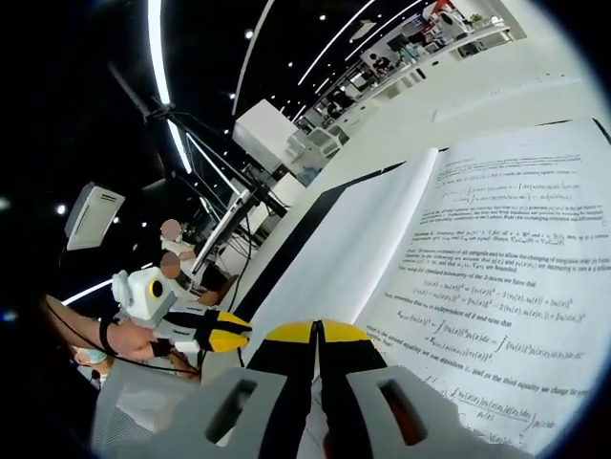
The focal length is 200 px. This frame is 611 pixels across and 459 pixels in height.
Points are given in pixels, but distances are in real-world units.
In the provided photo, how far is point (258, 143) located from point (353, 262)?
4.647 meters

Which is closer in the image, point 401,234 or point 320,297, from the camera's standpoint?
point 401,234

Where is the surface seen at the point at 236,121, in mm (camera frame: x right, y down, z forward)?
(-1789, -2591, 3908)

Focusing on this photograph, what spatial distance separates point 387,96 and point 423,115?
247.8 centimetres

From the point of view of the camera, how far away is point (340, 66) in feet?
13.187

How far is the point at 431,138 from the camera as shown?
0.702 feet

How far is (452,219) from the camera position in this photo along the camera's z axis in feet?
0.341

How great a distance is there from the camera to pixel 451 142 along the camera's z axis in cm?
17.4

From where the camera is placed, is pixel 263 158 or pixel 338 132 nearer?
pixel 338 132

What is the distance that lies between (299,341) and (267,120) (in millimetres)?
4983

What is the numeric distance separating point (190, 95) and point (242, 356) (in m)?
3.853

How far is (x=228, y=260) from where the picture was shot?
1810 millimetres

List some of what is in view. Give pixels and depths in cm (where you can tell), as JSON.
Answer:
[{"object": "printed page", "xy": [496, 249]}, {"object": "blank page", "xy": [353, 240], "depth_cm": 19.4}]

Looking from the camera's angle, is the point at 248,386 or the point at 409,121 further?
the point at 409,121

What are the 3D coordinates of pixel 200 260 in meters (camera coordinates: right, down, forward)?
(-0.279, 0.066, 0.442)

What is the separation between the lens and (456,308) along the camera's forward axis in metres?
0.070

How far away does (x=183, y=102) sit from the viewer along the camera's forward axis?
237.1cm

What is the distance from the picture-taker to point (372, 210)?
20.3 centimetres
